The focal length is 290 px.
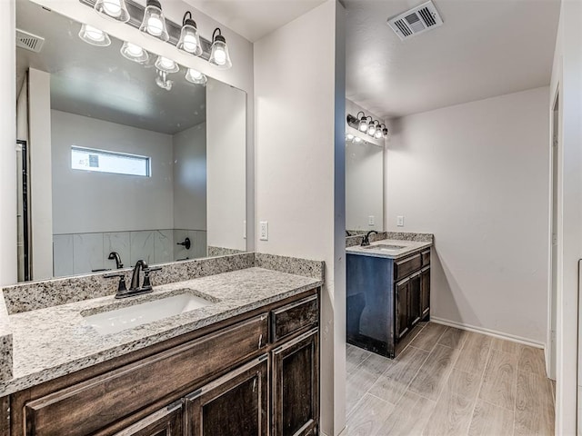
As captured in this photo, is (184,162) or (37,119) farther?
(184,162)

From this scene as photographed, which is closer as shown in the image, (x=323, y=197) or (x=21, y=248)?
(x=21, y=248)

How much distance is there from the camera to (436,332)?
309cm

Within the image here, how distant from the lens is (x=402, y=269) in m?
2.70

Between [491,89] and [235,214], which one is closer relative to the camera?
[235,214]

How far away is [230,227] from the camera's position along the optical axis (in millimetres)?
1983

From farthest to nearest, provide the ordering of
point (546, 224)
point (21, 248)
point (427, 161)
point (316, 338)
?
point (427, 161)
point (546, 224)
point (316, 338)
point (21, 248)

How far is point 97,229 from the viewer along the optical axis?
4.77ft

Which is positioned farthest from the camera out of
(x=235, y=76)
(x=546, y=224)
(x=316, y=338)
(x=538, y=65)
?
(x=546, y=224)

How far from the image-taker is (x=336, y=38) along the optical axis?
5.31ft

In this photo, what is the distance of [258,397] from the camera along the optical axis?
128 centimetres

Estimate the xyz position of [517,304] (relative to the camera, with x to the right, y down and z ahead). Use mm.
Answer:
(2279, 872, 2904)

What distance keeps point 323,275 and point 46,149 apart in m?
1.46

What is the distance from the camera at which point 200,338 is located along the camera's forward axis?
1.08m

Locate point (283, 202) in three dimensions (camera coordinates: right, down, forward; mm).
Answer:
(-50, -103, 1875)

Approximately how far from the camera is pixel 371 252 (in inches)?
105

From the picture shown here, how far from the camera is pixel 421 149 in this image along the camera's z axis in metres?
3.45

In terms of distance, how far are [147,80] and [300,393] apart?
1858 mm

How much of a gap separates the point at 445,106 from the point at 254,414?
347 centimetres

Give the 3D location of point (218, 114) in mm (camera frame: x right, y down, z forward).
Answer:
(-480, -685, 1918)

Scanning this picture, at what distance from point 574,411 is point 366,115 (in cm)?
300

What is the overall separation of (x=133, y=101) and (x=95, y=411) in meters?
1.42

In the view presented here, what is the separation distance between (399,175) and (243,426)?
126 inches
